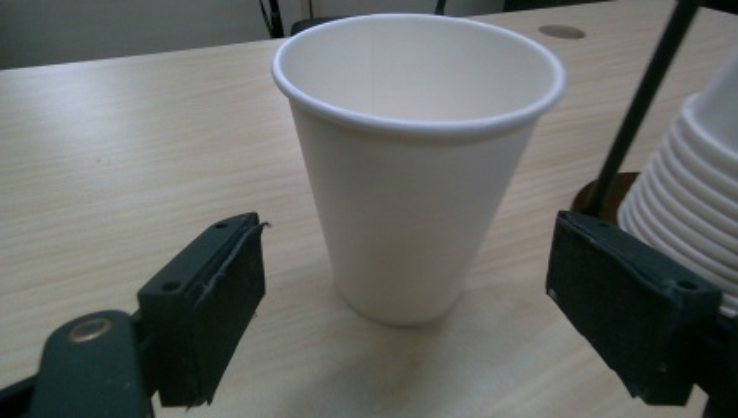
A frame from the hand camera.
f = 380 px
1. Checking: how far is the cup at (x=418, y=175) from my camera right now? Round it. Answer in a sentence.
The cup at (x=418, y=175) appears at a camera distance of 9 cm.
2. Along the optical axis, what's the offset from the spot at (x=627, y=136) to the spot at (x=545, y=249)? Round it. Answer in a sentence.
From the camera, the spot at (x=545, y=249) is more distant than the spot at (x=627, y=136) by 3 cm.
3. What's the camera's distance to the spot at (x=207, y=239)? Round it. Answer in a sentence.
The image puts the spot at (x=207, y=239) at a depth of 8 cm.
